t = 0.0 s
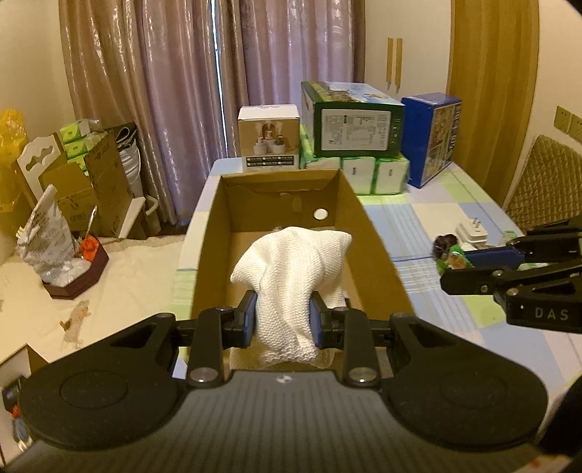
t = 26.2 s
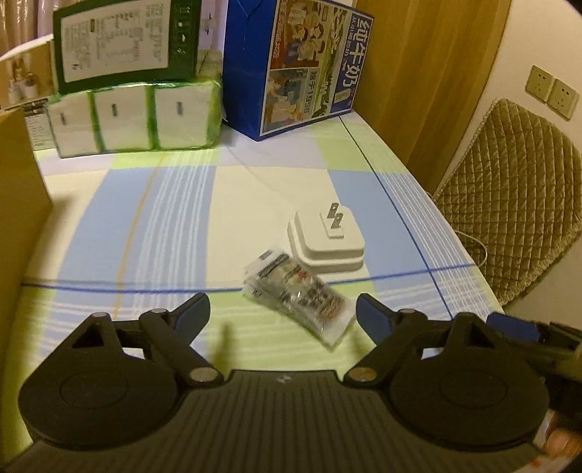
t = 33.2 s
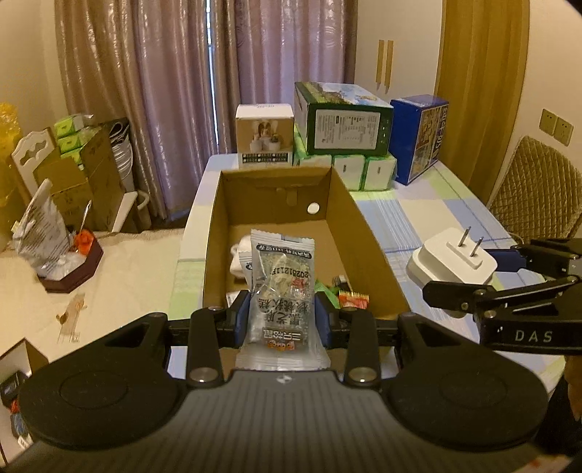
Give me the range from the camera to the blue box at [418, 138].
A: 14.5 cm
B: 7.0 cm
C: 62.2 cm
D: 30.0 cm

C: 62.2 cm

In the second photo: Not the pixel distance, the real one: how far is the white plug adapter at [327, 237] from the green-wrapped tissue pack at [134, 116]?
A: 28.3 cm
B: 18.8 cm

A: 28.3 cm

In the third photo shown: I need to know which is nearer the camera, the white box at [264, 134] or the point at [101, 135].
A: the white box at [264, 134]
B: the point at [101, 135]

A: the white box at [264, 134]

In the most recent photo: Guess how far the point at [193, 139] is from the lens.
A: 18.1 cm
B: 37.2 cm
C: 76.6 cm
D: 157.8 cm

D: 157.8 cm

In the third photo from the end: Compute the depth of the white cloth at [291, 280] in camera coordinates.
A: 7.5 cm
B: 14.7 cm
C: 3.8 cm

B: 14.7 cm

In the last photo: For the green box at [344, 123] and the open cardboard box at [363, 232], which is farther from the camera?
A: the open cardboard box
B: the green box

B: the green box

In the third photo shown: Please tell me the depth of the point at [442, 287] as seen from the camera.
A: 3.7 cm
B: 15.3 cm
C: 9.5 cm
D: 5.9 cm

B: 15.3 cm

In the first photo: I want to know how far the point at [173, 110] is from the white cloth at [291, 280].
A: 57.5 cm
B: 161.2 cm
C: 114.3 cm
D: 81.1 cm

B: 161.2 cm

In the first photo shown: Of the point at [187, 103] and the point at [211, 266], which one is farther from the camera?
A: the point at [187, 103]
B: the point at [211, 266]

A: the point at [187, 103]

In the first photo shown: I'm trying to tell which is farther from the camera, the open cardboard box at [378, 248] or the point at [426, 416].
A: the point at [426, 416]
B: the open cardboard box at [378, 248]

B: the open cardboard box at [378, 248]

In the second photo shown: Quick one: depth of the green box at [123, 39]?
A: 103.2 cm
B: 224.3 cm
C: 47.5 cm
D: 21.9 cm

D: 21.9 cm

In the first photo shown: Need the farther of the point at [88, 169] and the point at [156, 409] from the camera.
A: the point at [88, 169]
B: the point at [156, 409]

A: the point at [88, 169]

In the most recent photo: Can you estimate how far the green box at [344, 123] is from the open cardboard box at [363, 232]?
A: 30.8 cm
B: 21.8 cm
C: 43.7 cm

A: 30.8 cm

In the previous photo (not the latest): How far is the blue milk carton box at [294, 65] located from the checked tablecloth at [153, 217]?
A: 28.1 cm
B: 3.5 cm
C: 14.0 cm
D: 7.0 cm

A: 28.1 cm

